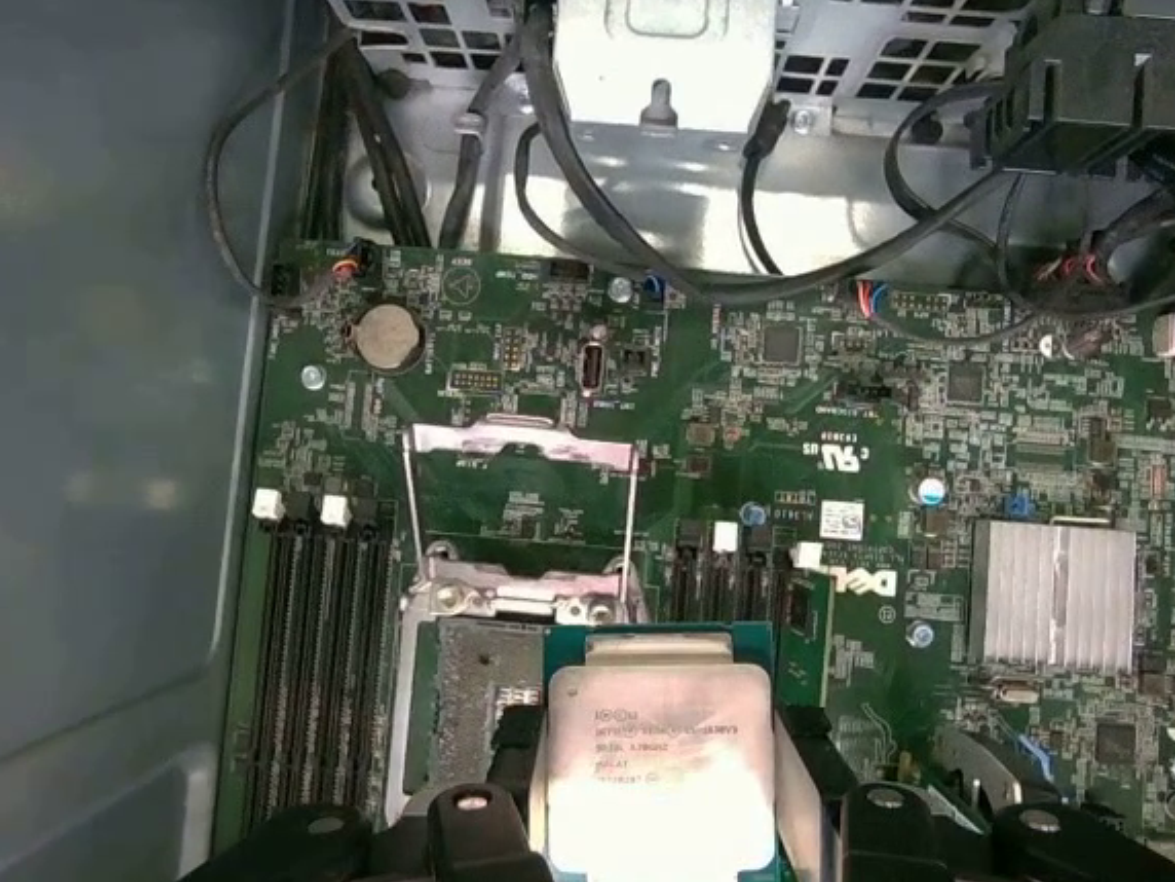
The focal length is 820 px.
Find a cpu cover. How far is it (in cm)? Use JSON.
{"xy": [574, 451], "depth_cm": 24.8}
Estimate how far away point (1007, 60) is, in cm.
20.9
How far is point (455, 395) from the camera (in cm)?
25.7
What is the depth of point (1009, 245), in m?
0.26
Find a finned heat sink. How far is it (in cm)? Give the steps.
Location: (1058, 595)
Opposite edges: (972, 593), (1134, 600)
Size in pixels = sqrt((1134 - 972)^2 + (600 - 593)^2) = 162 px
True size: about 4.6 cm
Distance = focal length * true size / size in pixels = 820 * 4.6 / 162 = 23.3 cm
